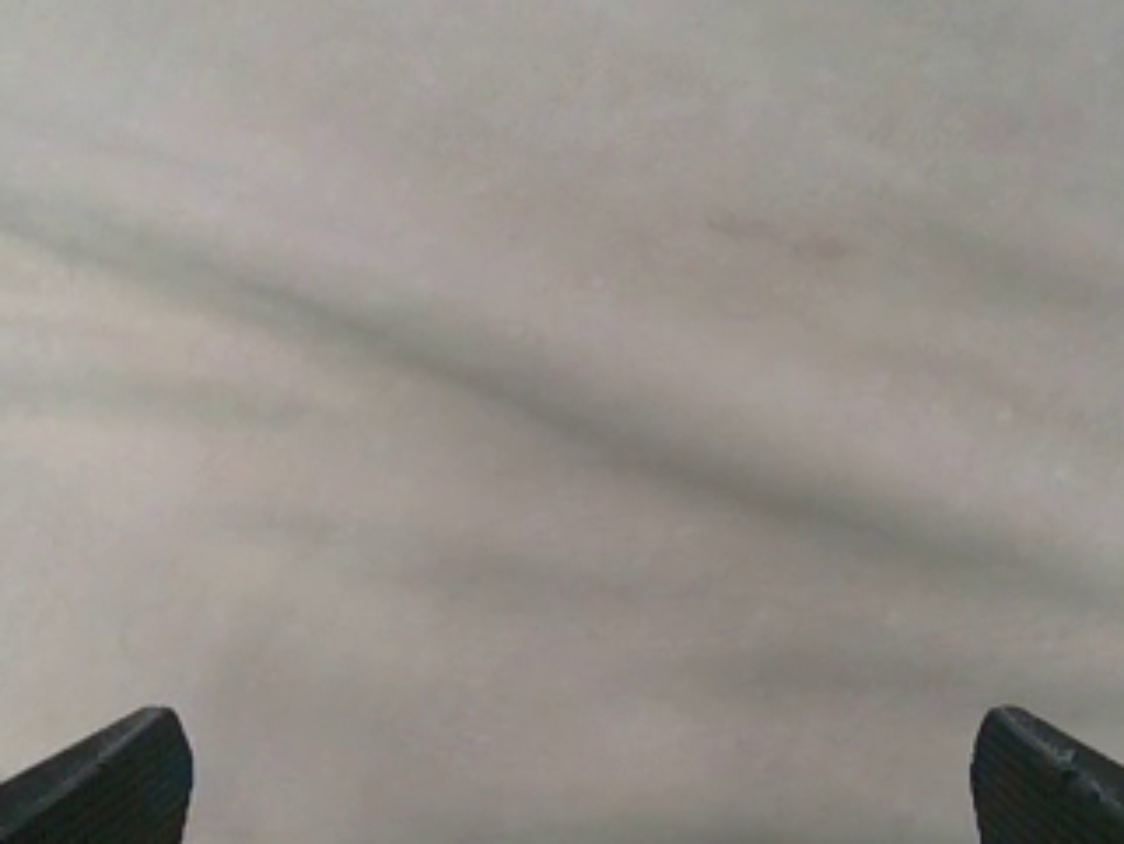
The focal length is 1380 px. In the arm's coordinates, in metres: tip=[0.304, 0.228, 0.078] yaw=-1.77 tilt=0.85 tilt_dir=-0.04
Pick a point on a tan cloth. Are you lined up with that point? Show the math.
Tan cloth: at (569, 271)
Where the gripper would land if lowered straight down: (654, 675)
Error right in the image ≈ -0.013 m
Error up in the image ≈ 0.062 m
Image right, in the arm's axes = (cos(yaw), sin(yaw)) = (cos(-1.77), sin(-1.77)) = (-0.198, -0.980)
Image up, in the arm's axes = (-sin(yaw), cos(yaw)) = (0.980, -0.198)
Move = error right · image right + error up · image up = -0.013 · (-0.198, -0.980) + 0.062 · (0.980, -0.198) = (0.063, 0.000) m
Goal = tip + move = (0.304, 0.228) + (0.063, 0.000) = (0.367, 0.228) m
Distance to move = √(0.063² + 0.000²) = 0.063 m
Lined up (within 0.02 m)? 0.063 ≥ 0.02, so no
